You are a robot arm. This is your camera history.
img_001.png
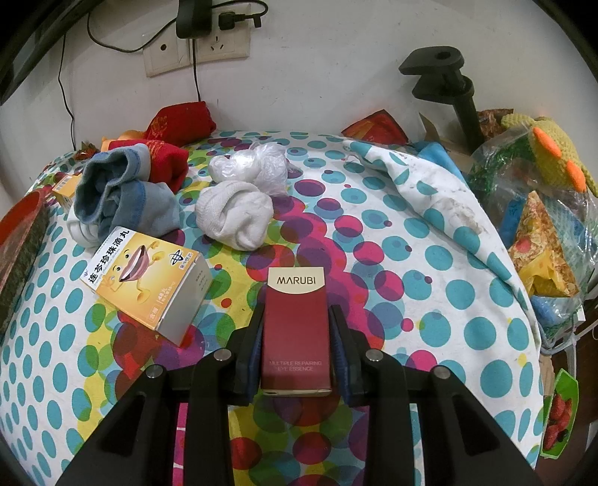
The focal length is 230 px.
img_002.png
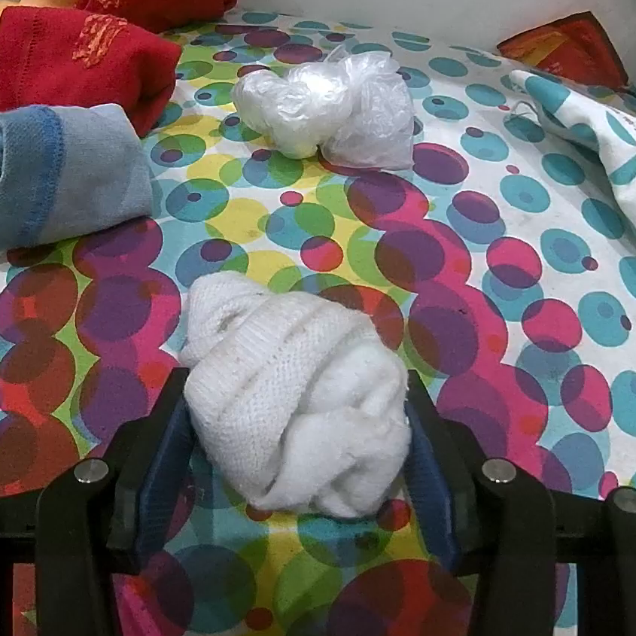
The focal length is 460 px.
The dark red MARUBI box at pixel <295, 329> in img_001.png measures 3 cm across.
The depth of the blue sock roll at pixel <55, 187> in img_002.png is 14 cm.
